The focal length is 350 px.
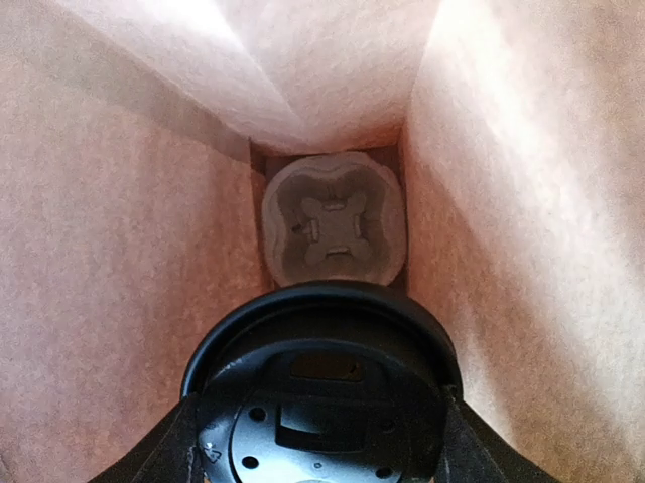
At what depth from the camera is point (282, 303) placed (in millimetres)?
87

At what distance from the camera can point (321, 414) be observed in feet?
0.25

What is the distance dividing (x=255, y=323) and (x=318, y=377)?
0.02m

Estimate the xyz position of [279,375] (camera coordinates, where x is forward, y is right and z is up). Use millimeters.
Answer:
(79, -8, -33)

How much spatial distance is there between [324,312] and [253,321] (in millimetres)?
19

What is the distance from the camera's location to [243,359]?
77mm

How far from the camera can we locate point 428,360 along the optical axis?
85 mm

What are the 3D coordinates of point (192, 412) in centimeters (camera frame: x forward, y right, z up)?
(7.9, -3.2, -4.5)

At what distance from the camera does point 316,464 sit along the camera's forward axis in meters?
0.08

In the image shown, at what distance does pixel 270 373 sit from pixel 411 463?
4.5cm

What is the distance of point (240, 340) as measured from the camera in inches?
3.34

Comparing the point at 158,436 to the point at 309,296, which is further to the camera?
the point at 309,296

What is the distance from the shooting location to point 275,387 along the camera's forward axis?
0.08m

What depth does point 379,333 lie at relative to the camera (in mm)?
81

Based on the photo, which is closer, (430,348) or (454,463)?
(454,463)

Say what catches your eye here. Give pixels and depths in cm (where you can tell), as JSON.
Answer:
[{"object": "grey pulp cup holder", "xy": [334, 229]}, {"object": "takeout coffee", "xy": [323, 387], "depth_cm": 7.7}]
